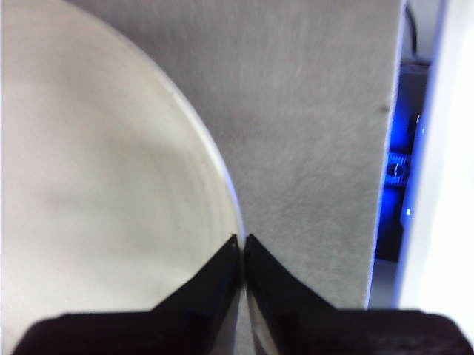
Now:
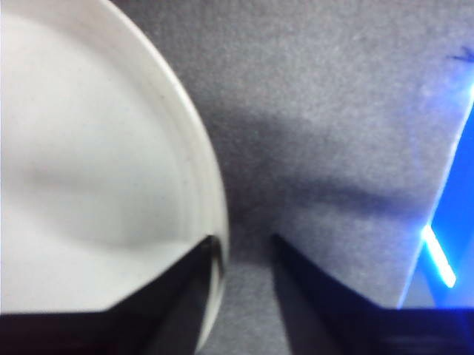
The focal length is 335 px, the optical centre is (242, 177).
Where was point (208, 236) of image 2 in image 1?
on the gripper
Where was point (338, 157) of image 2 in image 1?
[343, 148]
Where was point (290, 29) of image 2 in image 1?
[319, 98]
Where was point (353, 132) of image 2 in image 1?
[349, 137]
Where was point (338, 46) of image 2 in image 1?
[339, 104]
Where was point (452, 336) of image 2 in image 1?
on the gripper
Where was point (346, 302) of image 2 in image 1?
on the gripper
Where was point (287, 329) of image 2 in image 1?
on the gripper
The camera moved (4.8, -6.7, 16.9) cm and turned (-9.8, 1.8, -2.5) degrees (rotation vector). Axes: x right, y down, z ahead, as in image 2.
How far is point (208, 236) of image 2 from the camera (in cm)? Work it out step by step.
Match in image 1: it moves with the camera, so can't triangulate
Depth ≈ 12.8 cm
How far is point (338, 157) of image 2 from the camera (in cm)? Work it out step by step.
Match in image 1: (343, 148)
Lens distortion: small
With the camera's turn undone = (343, 148) rotated by (9.8, -1.8, 2.5) degrees = (337, 94)
Shift in y = 94 - 157 = -63 px
Pixels from centre = 94 - 177 = -83 px
Depth = (focal length · move down - pixels from centre · move ahead) / shift = (335 · (-6.7) - (-83) · 16.9) / (-63) = (-2244.5 - (-1402.7)) / (-63) = -841.8 / (-63) = 13.4 cm
